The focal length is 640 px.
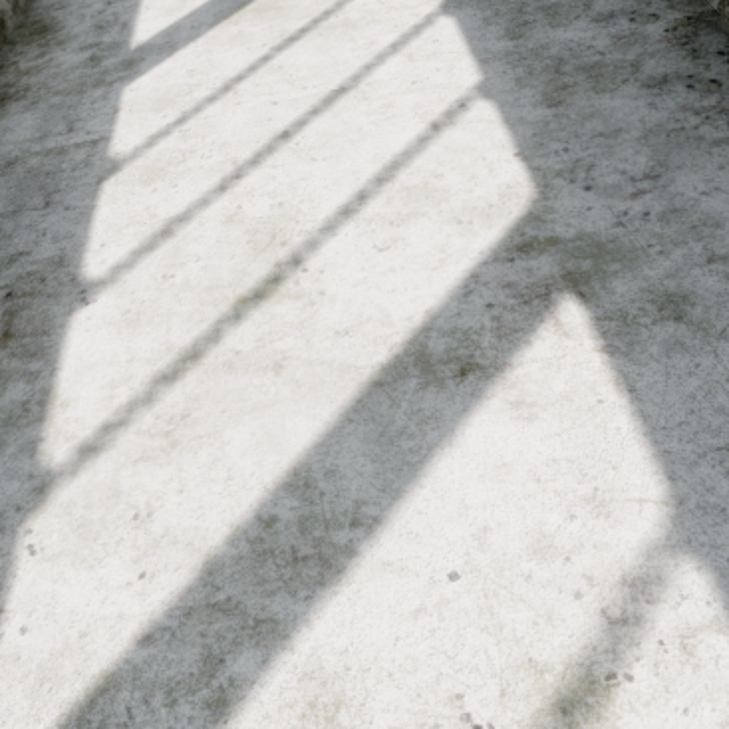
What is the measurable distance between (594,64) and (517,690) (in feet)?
7.32

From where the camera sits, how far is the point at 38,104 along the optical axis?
2.91m

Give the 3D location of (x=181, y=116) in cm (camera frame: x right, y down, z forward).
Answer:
(-82, -111, 268)

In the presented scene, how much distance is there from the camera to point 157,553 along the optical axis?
1.59 metres

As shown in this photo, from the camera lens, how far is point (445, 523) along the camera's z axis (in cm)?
156

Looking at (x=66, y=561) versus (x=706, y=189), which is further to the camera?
(x=706, y=189)

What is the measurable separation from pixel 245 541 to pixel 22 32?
11.4 feet

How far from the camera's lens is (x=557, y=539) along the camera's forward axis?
4.97ft

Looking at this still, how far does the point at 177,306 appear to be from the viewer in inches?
80.2

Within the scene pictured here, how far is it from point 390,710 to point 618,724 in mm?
425

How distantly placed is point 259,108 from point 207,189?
1.76 feet

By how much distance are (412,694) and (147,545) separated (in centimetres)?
71

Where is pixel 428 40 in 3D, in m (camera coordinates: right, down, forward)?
(0.28, -1.46, 2.76)

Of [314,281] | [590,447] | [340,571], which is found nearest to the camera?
[340,571]

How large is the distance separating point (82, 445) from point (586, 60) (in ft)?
7.70

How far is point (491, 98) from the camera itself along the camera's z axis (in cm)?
246

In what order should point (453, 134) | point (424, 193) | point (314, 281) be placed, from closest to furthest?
point (314, 281), point (424, 193), point (453, 134)

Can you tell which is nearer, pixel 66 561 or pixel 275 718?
pixel 275 718

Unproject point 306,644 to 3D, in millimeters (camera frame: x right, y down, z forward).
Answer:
(-133, 598, 1445)

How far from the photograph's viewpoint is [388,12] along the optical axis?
295 centimetres

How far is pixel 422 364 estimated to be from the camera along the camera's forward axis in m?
1.81

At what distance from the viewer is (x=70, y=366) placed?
6.40ft

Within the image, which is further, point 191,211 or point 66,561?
point 191,211
